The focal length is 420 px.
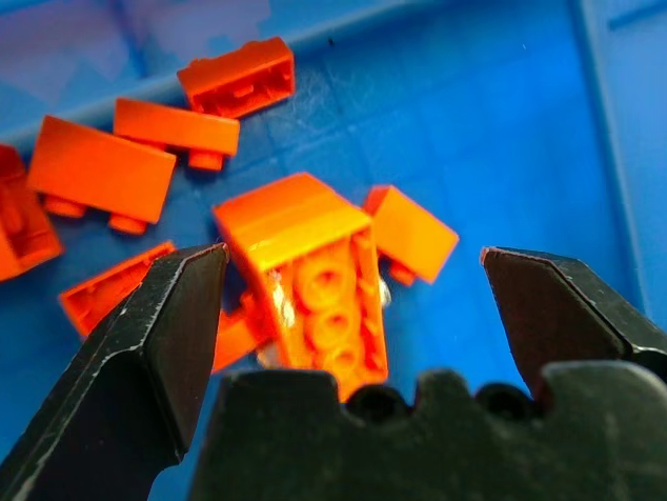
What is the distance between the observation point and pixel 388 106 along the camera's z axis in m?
0.155

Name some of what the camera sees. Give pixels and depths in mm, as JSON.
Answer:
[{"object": "orange block", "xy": [311, 273], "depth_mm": 117}]

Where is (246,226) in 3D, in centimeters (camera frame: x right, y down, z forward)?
(-2.6, -0.7, 12.5)

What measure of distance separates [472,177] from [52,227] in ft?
0.492

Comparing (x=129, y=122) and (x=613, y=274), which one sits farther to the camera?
(x=613, y=274)

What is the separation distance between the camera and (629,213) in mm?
178

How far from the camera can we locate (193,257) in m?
0.084

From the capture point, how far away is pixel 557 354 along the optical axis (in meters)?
0.076

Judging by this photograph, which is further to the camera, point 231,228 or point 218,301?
point 231,228

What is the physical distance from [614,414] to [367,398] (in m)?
0.030

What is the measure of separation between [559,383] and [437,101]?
0.428 ft

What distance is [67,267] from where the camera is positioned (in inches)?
5.12

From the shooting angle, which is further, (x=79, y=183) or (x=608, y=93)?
(x=608, y=93)

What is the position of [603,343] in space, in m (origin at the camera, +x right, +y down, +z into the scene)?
(0.042, 0.015, 0.065)

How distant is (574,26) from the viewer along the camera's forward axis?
0.536ft

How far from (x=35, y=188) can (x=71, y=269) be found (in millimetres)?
30

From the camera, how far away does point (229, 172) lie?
141mm

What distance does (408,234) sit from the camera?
0.146 m
